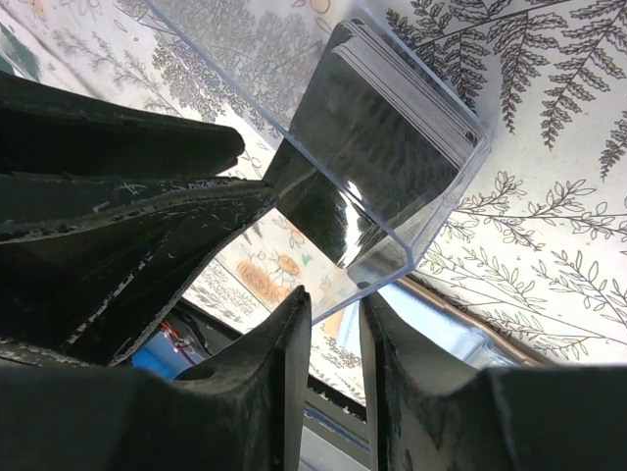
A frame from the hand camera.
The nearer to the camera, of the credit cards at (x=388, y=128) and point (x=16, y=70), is the credit cards at (x=388, y=128).
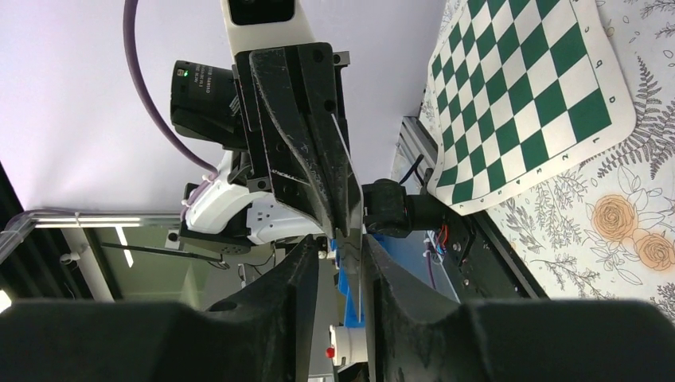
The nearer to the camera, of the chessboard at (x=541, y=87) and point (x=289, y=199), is point (x=289, y=199).
